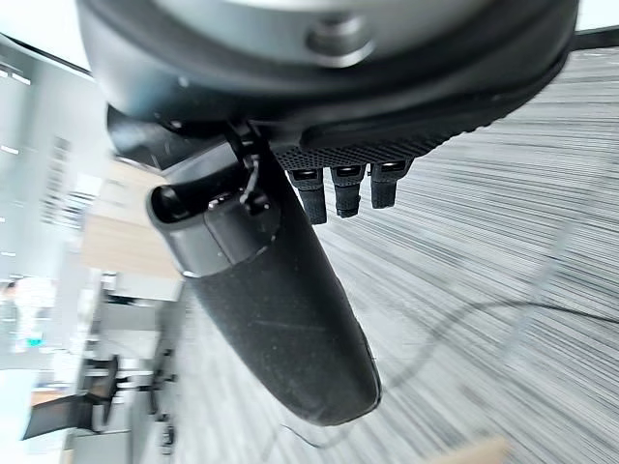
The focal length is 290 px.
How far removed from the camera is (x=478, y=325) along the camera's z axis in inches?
24.91

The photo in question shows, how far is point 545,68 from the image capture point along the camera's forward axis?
53 mm

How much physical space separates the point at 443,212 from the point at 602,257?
321mm

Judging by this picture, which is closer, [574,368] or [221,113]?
[221,113]

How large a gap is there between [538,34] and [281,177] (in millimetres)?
51

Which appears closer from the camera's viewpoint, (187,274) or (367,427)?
(187,274)

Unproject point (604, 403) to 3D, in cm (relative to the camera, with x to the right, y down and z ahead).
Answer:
(47.2, 25.9, 45.2)

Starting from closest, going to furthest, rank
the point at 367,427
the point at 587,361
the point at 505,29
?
the point at 505,29
the point at 587,361
the point at 367,427

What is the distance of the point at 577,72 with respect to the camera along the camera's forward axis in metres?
0.58

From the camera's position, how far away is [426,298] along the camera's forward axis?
2.449 feet

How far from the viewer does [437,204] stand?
0.77 m

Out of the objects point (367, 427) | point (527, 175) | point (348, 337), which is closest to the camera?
point (348, 337)

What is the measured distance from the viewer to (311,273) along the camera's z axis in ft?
0.23

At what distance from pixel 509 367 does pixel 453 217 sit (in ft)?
1.14

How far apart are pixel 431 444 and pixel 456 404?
11.6 centimetres

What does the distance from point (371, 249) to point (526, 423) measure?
545 millimetres

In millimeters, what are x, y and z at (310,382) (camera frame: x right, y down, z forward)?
(1, 39, 80)

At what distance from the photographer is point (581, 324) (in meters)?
0.50

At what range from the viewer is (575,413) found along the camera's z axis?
47.8 cm

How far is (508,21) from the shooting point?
0.04 m

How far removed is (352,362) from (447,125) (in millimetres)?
65

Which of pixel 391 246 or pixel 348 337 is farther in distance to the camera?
pixel 391 246

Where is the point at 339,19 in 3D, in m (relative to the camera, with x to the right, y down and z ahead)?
(0.005, -0.032, 0.043)
